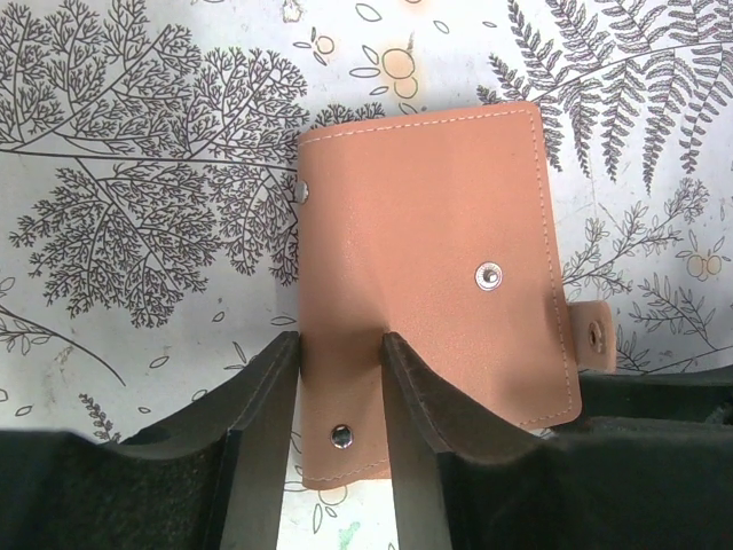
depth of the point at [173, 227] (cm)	14
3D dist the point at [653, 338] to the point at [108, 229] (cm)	20
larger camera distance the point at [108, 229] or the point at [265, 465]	point at [108, 229]
